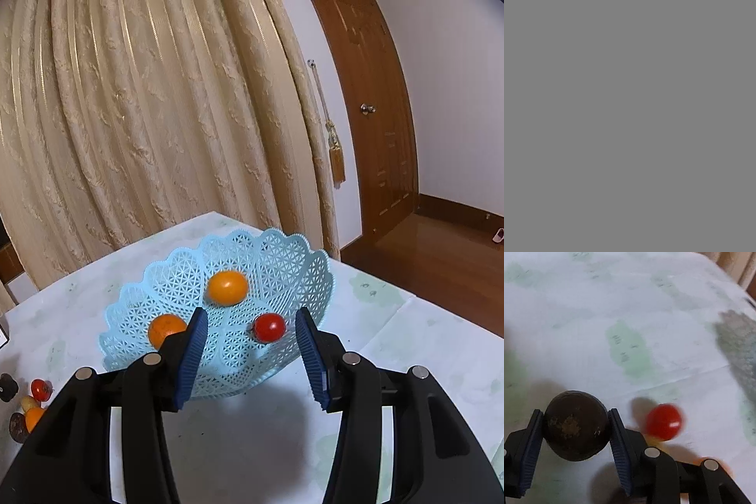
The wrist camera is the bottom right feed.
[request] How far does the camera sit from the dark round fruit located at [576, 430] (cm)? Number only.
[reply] 10.1
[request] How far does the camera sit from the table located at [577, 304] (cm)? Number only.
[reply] 21.4
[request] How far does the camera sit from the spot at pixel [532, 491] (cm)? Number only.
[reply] 10.8
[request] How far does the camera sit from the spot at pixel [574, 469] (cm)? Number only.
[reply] 12.5
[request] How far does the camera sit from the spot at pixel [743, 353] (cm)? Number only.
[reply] 25.3
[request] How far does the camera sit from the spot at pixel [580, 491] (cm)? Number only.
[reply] 11.9
